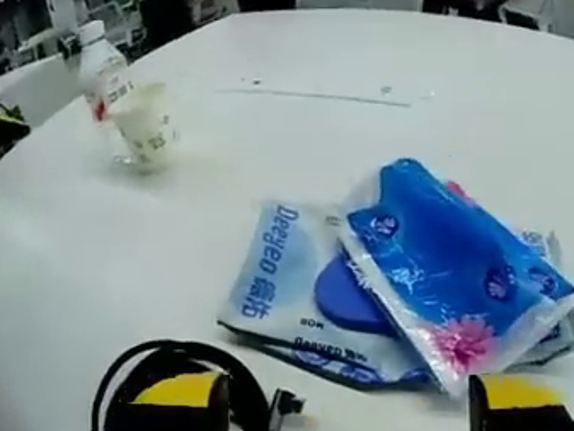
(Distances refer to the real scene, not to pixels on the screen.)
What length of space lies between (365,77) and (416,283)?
1.289 ft

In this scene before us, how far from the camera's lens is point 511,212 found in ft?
0.860

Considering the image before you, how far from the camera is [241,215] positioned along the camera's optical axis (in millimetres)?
318

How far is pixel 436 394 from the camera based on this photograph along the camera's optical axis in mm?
175

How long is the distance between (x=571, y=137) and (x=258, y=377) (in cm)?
42.6

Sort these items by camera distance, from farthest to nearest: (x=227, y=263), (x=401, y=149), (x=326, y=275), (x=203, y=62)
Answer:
(x=203, y=62), (x=401, y=149), (x=227, y=263), (x=326, y=275)

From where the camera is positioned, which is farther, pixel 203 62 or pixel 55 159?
pixel 203 62

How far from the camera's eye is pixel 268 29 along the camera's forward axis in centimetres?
83.4

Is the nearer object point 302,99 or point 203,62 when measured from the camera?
point 302,99

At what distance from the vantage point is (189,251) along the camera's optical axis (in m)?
0.297

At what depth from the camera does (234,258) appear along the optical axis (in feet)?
0.924

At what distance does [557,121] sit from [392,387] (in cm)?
40.0

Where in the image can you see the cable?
[252,421]

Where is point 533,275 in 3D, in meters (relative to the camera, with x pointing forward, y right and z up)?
(0.144, 0.119, -0.029)

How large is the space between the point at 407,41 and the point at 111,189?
0.595 metres

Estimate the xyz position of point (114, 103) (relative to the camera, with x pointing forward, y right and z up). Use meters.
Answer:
(0.373, -0.204, 0.128)

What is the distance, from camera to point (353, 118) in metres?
0.412

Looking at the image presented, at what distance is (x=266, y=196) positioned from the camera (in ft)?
1.082
